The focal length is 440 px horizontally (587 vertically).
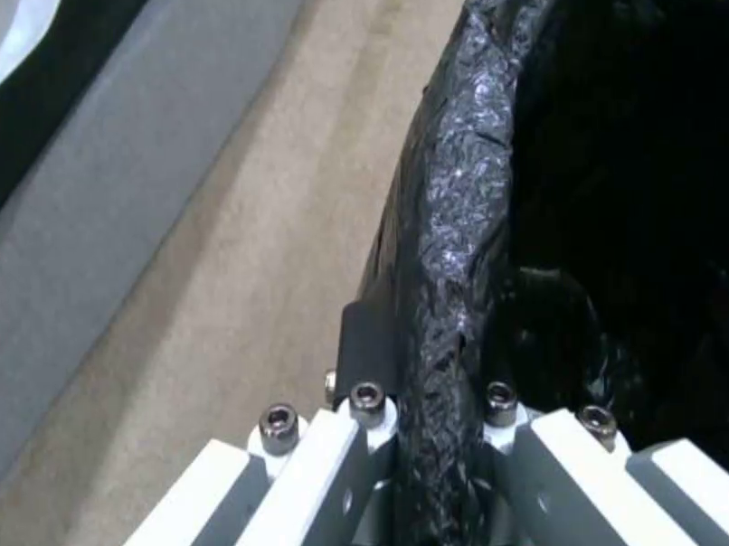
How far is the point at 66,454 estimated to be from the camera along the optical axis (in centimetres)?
46.4

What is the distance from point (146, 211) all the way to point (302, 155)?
0.674ft

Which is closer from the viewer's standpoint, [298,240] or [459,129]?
[459,129]

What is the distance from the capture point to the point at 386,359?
107 mm

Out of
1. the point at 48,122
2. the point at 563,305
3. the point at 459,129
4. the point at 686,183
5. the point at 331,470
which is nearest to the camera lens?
the point at 331,470

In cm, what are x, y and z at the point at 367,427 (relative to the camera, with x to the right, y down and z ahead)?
(0.1, 2.5, 9.6)

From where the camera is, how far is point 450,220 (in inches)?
4.05

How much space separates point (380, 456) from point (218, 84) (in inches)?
22.24

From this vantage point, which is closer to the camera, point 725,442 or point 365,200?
point 725,442

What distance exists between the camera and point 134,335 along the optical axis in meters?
0.52

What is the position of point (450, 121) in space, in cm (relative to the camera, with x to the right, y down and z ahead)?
(2.2, -2.8, 11.0)

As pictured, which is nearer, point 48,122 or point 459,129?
point 459,129

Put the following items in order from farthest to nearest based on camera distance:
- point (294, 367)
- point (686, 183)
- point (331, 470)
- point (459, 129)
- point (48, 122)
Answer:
1. point (294, 367)
2. point (48, 122)
3. point (686, 183)
4. point (459, 129)
5. point (331, 470)

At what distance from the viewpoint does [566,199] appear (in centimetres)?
21.3

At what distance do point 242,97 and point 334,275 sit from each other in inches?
10.06

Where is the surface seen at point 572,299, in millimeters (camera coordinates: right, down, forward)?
(114, 11, 239)

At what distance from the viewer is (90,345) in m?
0.51

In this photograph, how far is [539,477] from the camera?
3.26 inches

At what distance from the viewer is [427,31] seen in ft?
2.33

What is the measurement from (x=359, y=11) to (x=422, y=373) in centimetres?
73.1

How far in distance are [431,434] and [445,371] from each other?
10 millimetres

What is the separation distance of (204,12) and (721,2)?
510 mm

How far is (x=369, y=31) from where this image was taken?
0.72m
